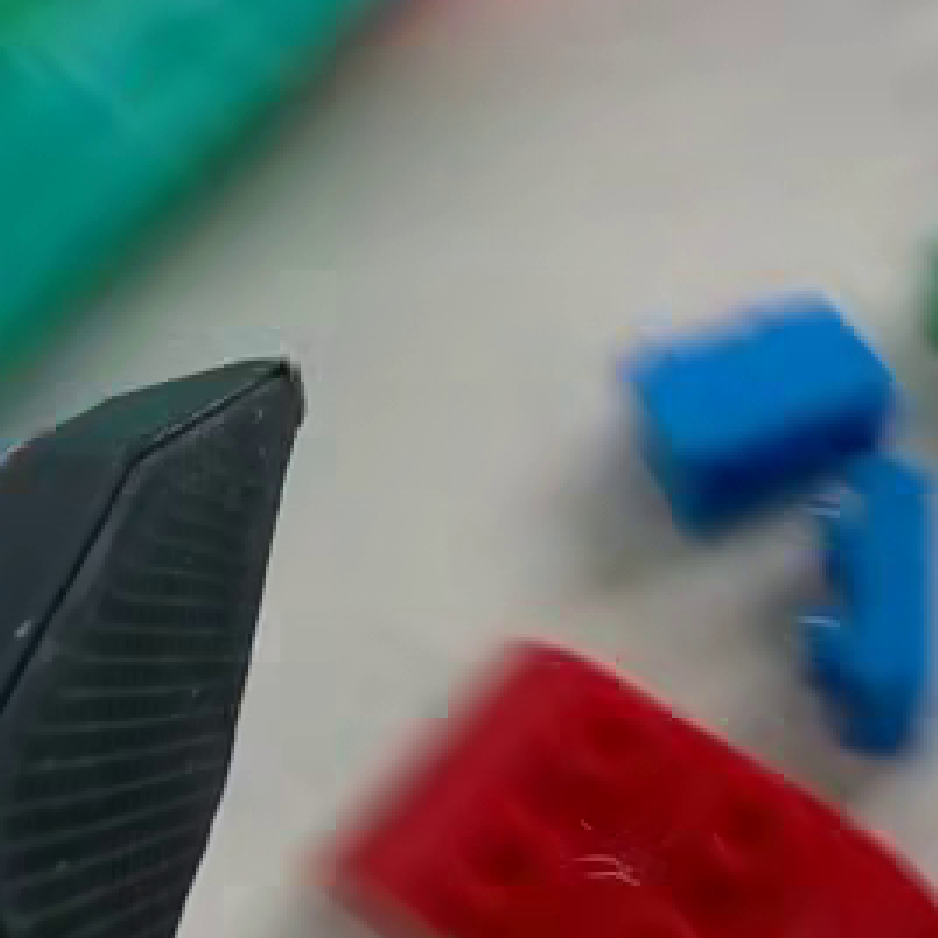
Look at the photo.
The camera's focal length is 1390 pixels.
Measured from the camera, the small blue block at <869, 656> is 15.4 centimeters away.
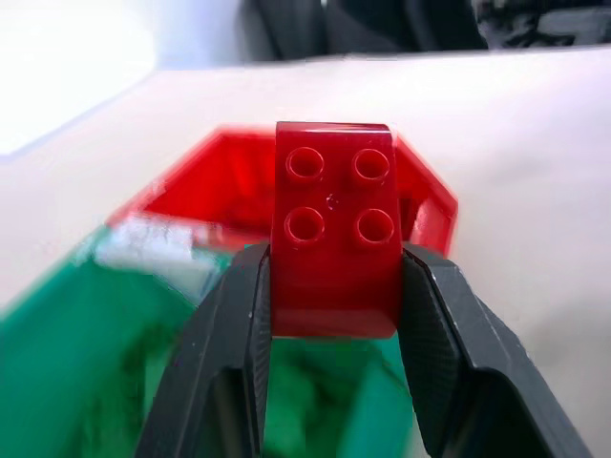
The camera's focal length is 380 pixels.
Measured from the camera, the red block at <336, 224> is 9.1 centimeters away.
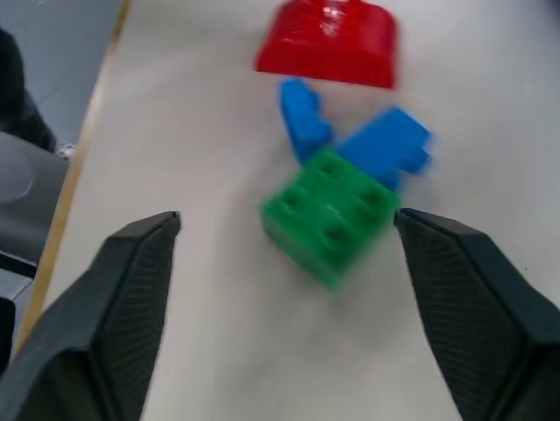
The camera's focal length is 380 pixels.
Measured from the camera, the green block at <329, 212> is 11.8 centimeters away.
